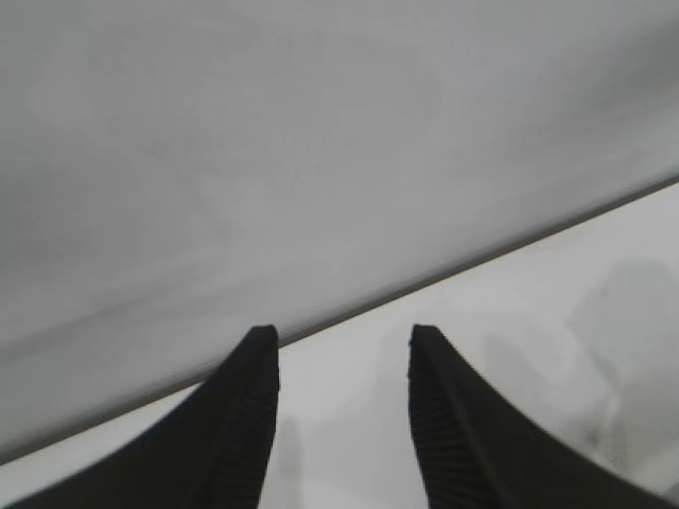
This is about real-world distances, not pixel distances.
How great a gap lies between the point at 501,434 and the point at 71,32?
15.6cm

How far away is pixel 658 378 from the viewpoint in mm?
331

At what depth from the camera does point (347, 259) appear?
33.2 cm

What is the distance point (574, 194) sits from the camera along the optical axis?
0.40 metres

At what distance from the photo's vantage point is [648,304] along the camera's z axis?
368mm

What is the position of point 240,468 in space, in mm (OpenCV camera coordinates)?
(-15, 34, 85)

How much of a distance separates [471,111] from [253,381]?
21.7 centimetres

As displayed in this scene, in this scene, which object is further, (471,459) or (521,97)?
(521,97)

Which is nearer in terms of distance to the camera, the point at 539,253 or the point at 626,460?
the point at 626,460

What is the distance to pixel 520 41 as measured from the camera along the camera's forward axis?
25.8 cm

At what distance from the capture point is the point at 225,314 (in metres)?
0.32

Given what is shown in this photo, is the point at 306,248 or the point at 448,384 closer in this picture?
the point at 448,384

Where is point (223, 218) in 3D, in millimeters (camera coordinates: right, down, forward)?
(-55, -11, 257)

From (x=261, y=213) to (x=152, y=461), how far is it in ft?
0.65

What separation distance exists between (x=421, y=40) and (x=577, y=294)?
0.22 meters

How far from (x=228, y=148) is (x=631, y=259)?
0.985 feet

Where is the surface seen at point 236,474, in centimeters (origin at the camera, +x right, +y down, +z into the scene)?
(-1.6, 3.3, 8.2)

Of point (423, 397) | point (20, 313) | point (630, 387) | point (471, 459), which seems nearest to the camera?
point (471, 459)

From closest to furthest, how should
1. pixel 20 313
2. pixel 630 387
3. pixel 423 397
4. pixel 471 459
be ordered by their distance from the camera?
pixel 471 459
pixel 423 397
pixel 20 313
pixel 630 387

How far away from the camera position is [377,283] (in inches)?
14.43

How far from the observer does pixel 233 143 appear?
226mm

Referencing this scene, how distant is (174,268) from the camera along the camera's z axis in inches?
10.51

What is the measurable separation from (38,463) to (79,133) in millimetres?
183
